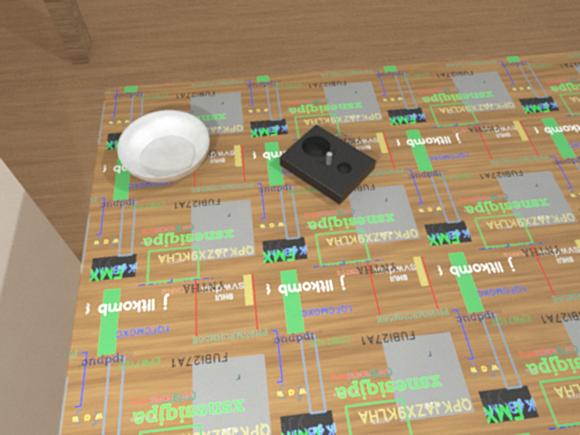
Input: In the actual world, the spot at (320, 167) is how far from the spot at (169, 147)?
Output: 8 inches
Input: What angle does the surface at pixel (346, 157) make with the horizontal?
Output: 0 deg
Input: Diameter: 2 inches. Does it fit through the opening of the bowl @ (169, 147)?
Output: yes
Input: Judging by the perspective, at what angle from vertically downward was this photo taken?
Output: 33 deg
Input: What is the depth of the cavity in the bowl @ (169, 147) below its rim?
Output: 1 inch
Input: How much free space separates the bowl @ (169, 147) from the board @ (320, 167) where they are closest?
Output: 3 inches
